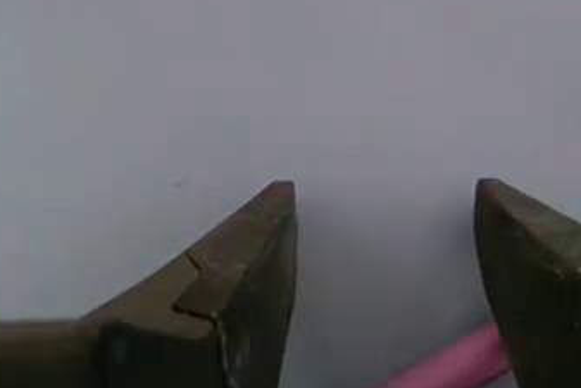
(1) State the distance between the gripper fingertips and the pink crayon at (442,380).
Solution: roughly 1.2 inches
